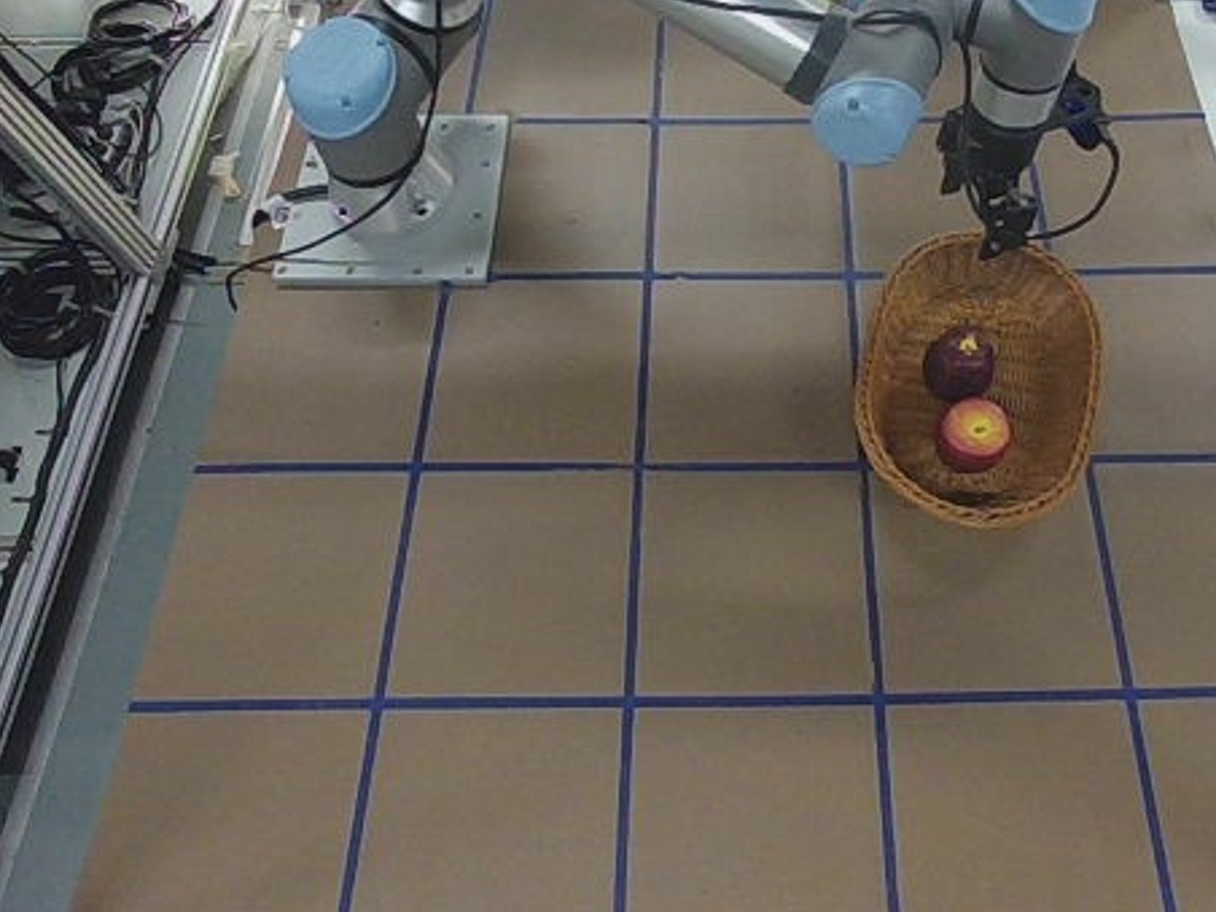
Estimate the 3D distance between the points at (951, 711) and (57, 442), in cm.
165.9
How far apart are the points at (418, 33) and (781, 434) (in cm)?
58.7
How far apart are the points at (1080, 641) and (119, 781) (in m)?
0.91
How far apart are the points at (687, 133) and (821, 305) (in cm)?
31.2
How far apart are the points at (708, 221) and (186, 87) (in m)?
1.60
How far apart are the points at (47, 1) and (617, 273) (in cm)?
199.6
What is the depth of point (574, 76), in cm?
134.4
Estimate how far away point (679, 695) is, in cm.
95.0
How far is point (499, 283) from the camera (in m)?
1.18
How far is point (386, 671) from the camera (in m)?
0.96
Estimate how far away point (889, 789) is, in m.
0.91
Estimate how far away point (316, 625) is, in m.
0.98
